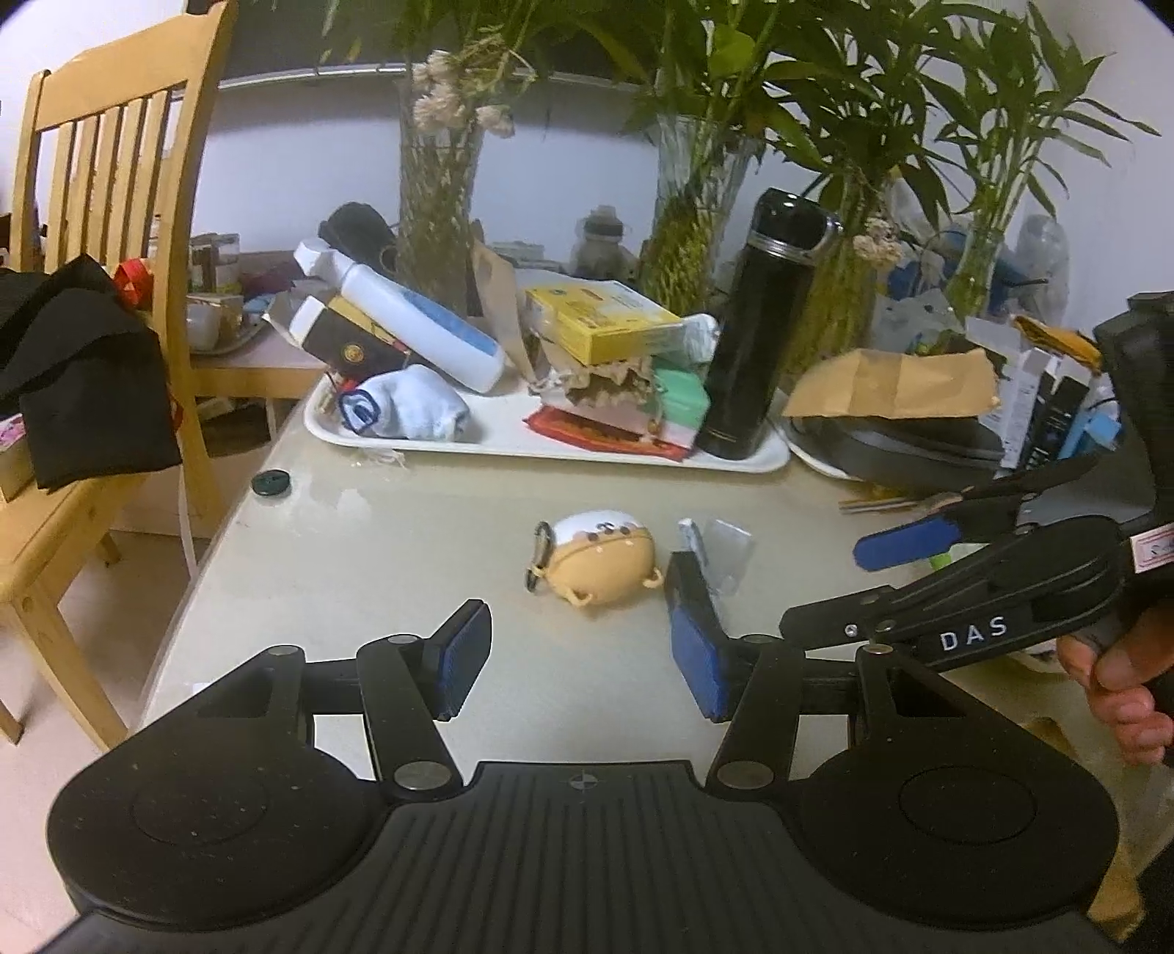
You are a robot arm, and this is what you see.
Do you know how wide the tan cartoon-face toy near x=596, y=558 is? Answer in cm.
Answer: It's about 5 cm across.
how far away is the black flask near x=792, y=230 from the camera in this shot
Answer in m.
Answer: It's 0.36 m away.
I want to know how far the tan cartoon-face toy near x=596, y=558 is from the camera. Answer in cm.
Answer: Roughly 30 cm.
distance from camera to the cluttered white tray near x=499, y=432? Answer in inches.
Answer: 18 in.
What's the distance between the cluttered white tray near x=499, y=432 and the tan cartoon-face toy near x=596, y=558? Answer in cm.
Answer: Around 19 cm, point to point.
